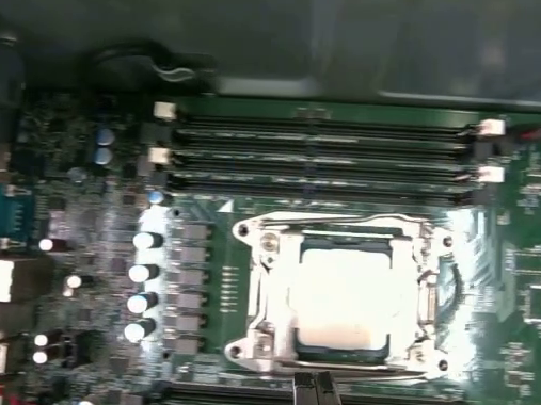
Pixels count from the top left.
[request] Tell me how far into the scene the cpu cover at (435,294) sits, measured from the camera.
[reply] Somewhere near 18.2 centimetres.
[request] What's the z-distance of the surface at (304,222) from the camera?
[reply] 19.2 centimetres or so.
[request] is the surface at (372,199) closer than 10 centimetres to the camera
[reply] no
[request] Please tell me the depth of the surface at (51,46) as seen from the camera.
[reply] About 17.0 centimetres from the camera.
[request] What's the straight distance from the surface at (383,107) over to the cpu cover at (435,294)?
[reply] About 9.0 centimetres apart.
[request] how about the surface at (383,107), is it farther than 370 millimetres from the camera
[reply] no
